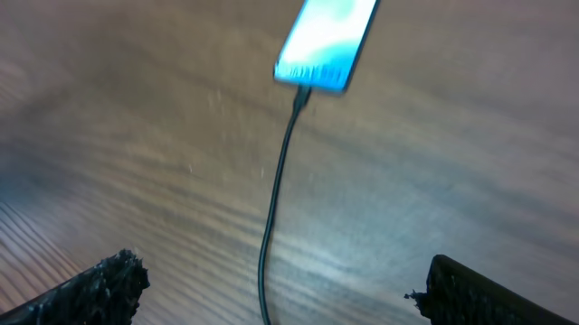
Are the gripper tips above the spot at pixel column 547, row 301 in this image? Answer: yes
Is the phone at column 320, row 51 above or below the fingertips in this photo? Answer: above
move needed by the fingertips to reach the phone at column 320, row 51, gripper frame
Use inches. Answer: right by 1.2, then up by 2.0, then forward by 9.2
